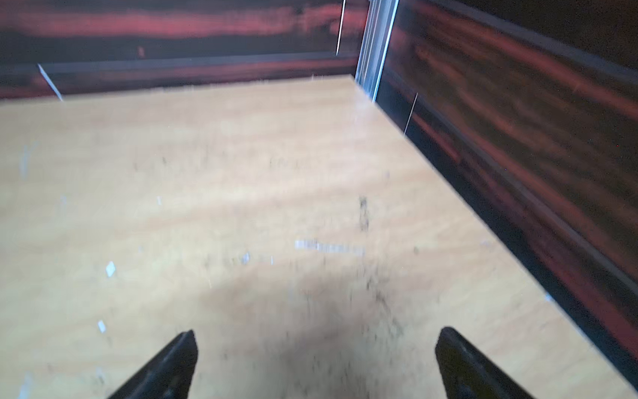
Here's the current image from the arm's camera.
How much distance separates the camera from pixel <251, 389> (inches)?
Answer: 6.4 in
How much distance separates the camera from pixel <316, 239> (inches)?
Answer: 9.7 in
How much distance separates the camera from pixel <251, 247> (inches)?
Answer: 9.2 in
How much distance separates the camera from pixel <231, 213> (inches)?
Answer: 10.1 in
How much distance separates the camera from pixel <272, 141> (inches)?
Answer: 13.7 in
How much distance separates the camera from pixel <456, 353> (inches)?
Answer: 3.3 in
